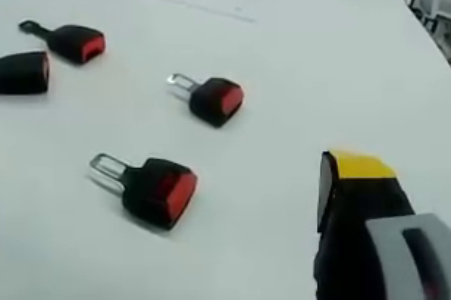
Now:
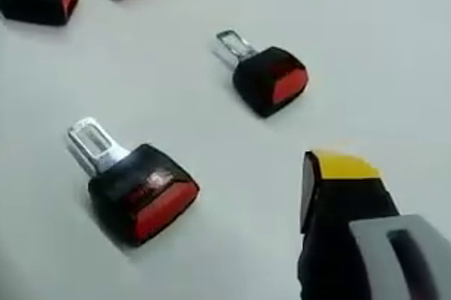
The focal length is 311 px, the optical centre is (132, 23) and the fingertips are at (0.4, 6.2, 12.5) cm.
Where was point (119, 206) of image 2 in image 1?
[151, 198]
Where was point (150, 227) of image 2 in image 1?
[176, 211]
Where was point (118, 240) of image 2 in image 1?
[155, 227]
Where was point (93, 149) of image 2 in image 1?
[114, 171]
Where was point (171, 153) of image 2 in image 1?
[170, 159]
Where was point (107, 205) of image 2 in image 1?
[143, 201]
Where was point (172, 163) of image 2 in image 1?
[176, 164]
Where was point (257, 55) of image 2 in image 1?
[201, 86]
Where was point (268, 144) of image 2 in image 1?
[228, 143]
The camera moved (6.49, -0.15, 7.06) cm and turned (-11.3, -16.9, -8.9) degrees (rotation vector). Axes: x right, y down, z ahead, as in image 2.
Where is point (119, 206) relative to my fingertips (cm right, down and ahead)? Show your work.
In image 1: (151, 198)
Lens distortion: large, but it has little effect on this depth
Corrected for the turn = (151, 198) rotated by (11.3, 16.9, 8.9) degrees = (219, 138)
Disparity in x = 219 - 119 = 100 px
Pixels from centre = 219 - 132 = 87 px
Depth = (focal length * move right - pixels from centre * move ahead) / disparity = (311 * 6.49 - 87 * 7.06) / 100 = (2018.39 - 614.22) / 100 = 1404.17 / 100 = 14.0 cm
Right of the camera: about -0.7 cm
Down from the camera: about 9.3 cm
From the fingertips = (right, down, depth) - fingertips = (-0.7, 9.3, 14.0) - (0.4, 6.2, 12.5) = (-1.1, 3.1, 1.5) cm
Would closing now pinch that exact spot? no
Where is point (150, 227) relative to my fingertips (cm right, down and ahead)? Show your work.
In image 1: (176, 211)
Lens distortion: large, but it has little effect on this depth
Corrected for the turn = (176, 211) rotated by (11.3, 16.9, 8.9) degrees = (241, 156)
Disparity in x = 241 - 150 = 91 px
Pixels from centre = 241 - 132 = 109 px
Depth = (focal length * move right - pixels from centre * move ahead) / disparity = (311 * 6.49 - 109 * 7.06) / 91 = (2018.39 - 769.54) / 91 = 1248.85 / 91 = 13.7 cm
Right of the camera: about 1.0 cm
Down from the camera: about 10.6 cm
From the fingertips = (right, down, depth) - fingertips = (1.0, 10.6, 13.7) - (0.4, 6.2, 12.5) = (0.6, 4.4, 1.2) cm
Would closing now pinch that exact spot? no
